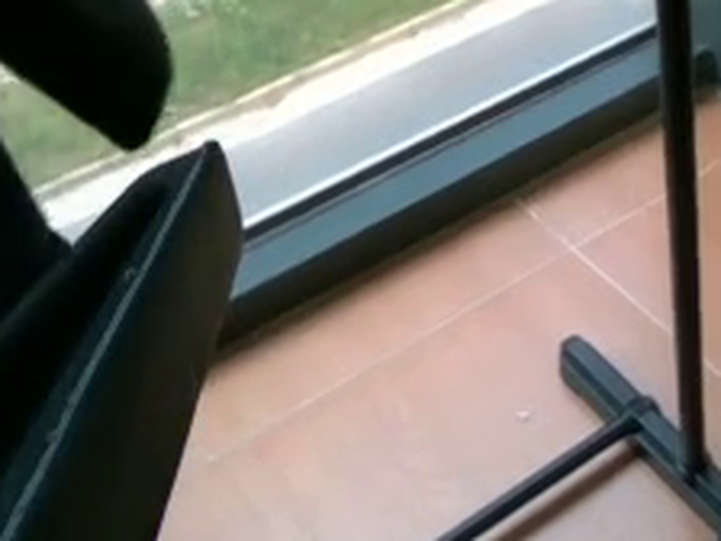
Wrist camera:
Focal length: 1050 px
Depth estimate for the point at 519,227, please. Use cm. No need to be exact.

Somewhere near 124 cm.

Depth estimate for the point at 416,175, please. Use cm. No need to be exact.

Somewhere near 127 cm.

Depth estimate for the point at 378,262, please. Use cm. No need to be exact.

Somewhere near 124 cm.

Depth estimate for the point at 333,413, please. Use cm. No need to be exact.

Somewhere near 108 cm.

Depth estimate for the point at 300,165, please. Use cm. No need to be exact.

Somewhere near 124 cm.

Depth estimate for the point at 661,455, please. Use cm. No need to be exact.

Somewhere near 95 cm.

